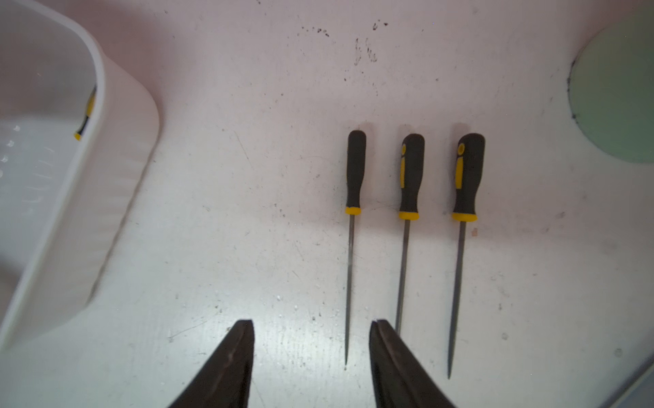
As shown by the wrist cam, the gripper reaches the white storage box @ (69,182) in aim by moving up.
In the pointing direction, the distance still to close between the jaws and the white storage box is 8 centimetres.
The left/right displacement of the white storage box relative to the tool tip is 16 centimetres to the left.
